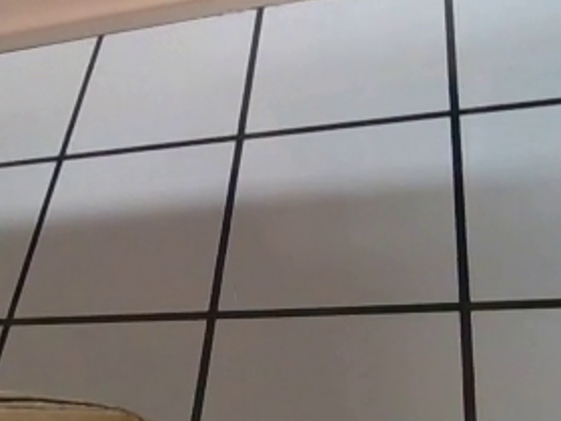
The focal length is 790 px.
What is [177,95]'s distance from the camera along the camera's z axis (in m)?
0.419

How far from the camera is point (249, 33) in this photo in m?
0.436

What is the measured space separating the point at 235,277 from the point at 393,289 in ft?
0.218

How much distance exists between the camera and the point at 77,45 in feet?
1.550

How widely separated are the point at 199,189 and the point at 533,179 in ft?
0.477

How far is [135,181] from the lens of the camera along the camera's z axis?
0.388 m

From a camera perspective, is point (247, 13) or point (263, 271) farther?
point (247, 13)

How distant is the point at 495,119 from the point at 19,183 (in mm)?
238

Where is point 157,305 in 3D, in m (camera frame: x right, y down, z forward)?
(-0.054, 0.041, 0.337)

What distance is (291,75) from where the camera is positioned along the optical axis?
16.03 inches

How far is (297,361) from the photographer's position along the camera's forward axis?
12.05 inches

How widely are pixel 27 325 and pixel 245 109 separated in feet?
0.494

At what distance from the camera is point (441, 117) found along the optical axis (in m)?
0.365

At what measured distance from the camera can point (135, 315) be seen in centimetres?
33.7

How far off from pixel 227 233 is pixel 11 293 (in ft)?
0.353

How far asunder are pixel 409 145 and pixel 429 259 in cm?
6.2

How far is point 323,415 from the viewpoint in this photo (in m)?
0.290

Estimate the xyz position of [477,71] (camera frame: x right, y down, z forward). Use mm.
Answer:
(89, -64, 377)

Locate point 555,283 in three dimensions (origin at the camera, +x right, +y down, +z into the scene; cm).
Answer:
(9.9, 2.7, 30.2)

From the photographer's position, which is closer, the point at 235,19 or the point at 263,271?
the point at 263,271
